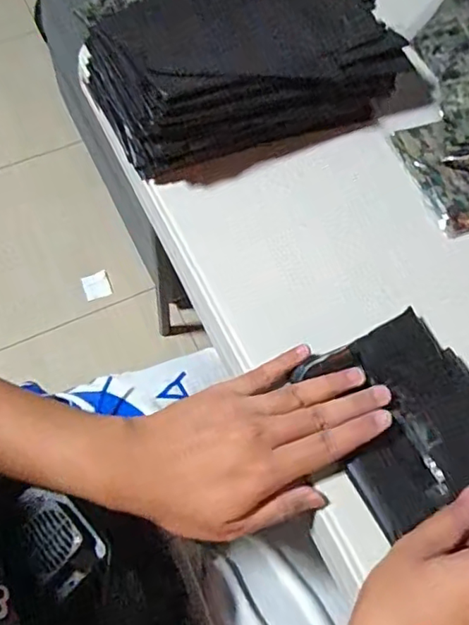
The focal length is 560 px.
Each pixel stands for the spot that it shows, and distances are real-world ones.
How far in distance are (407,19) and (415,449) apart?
1.607 ft

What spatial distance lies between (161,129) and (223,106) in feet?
0.185

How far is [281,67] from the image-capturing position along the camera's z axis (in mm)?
479

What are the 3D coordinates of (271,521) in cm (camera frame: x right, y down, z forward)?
(2.3, 13.8, 39.5)

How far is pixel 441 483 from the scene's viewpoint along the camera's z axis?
1.334ft

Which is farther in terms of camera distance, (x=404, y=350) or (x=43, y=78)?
(x=43, y=78)

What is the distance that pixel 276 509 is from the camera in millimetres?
394

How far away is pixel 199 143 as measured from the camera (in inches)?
18.88

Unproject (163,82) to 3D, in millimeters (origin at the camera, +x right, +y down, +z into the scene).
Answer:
(-59, -194, 448)

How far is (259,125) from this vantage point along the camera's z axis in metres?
0.499

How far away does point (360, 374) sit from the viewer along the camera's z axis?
425 mm

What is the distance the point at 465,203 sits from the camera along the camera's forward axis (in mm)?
512

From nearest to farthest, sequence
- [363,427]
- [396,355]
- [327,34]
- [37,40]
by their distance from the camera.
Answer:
[363,427] < [396,355] < [327,34] < [37,40]

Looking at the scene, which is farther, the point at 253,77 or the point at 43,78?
the point at 43,78

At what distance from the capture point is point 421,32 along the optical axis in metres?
0.606

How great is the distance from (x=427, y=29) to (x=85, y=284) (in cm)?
93.1

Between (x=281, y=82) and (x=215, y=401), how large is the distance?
28.1cm

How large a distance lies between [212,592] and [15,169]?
1298mm

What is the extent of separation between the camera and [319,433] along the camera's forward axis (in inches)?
15.68

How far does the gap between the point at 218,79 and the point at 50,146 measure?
3.800ft

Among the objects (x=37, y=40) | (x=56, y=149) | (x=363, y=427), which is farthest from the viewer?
(x=37, y=40)

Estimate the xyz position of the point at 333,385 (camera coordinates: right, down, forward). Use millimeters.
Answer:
(71, 51, 421)

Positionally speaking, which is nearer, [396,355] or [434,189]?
[396,355]
